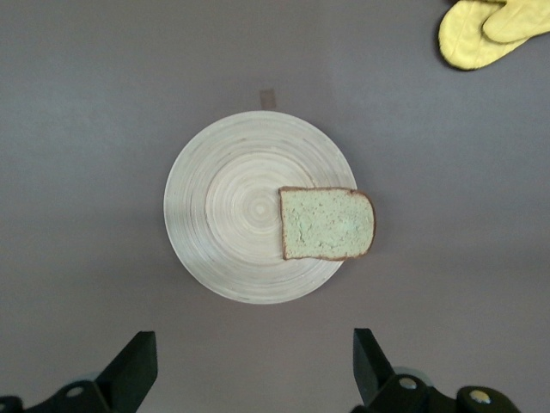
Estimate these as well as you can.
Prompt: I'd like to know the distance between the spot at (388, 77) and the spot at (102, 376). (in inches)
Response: It's about 20.7 in.

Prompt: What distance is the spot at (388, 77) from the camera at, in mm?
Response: Roughly 507 mm from the viewpoint.

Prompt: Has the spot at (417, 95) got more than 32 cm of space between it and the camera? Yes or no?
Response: yes

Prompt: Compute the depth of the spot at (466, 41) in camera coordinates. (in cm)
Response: Roughly 48.0 cm from the viewpoint.

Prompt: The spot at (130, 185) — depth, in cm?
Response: Close to 54.7 cm.

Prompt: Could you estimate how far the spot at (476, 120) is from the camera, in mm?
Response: Estimated at 512 mm.

